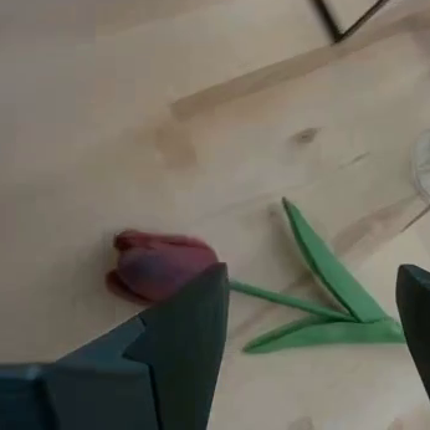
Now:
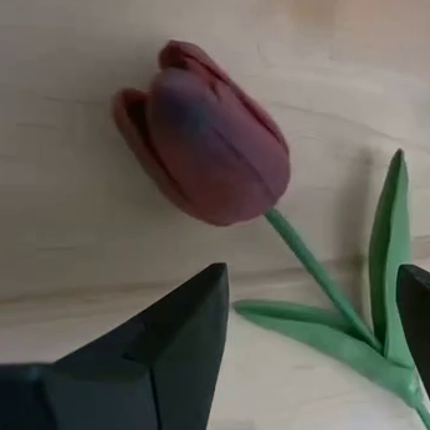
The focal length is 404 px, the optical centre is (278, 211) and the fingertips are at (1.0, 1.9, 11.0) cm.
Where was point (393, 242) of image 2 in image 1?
[317, 258]
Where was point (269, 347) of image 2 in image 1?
[281, 362]
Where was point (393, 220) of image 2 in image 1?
[308, 245]
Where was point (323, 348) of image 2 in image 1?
[317, 341]
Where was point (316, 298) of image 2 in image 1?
[293, 314]
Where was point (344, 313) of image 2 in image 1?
[318, 313]
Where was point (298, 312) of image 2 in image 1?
[286, 329]
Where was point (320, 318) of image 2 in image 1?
[303, 324]
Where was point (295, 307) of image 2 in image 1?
[282, 328]
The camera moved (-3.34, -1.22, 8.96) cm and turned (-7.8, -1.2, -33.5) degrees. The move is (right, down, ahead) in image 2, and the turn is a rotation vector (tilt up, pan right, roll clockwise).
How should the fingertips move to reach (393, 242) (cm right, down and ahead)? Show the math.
Match in image 1: (317, 258)
Lens distortion: small
Without the rotation = (317, 258) rotated by (7.8, 1.2, 33.5) degrees = (308, 222)
Parallax in x = 308 - 393 = -85 px
Pixels from centre = 308 - 278 = 30 px
Depth = (focal length * move right - pixels from centre * move ahead) / parallax = (404 * (-3.34) - 30 * 8.96) / (-85) = (-1349.36 - 268.8) / (-85) = -1618.16 / (-85) = 19.0 cm
Right of the camera = (x - centre x) * depth / focal length = (393 - 278) * 19.0 / 404 = 5.4 cm
Down from the camera = (y - centre y) * depth / focal length = (242 - 211) * 19.0 / 404 = 1.5 cm
From the fingertips = (right, down, depth) - fingertips = (5.4, 1.5, 19.0) - (1.0, 1.9, 11.0) = (4.4, -0.4, 8.0) cm
If I closed now, would that point be between the fingertips? no
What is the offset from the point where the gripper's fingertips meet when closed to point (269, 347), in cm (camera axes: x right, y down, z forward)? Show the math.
Match in image 1: (281, 362)
Lens distortion: small
Without the rotation = (281, 362) rotated by (7.8, 1.2, 33.5) degrees = (223, 285)
Parallax in y = 285 - 347 = -62 px
Pixels from centre = 285 - 211 = 74 px
Depth = (focal length * move down - pixels from centre * move ahead) / parallax = (404 * (-1.22) - 74 * 8.96) / (-62) = (-492.88 - 663.04) / (-62) = -1155.92 / (-62) = 18.6 cm
Right of the camera = (x - centre x) * depth / focal length = (269 - 278) * 18.6 / 404 = -0.4 cm
Down from the camera = (y - centre y) * depth / focal length = (347 - 211) * 18.6 / 404 = 6.3 cm
From the fingertips = (right, down, depth) - fingertips = (-0.4, 6.3, 18.6) - (1.0, 1.9, 11.0) = (-1.4, 4.4, 7.6) cm
If I closed now, would that point be between the fingertips? no
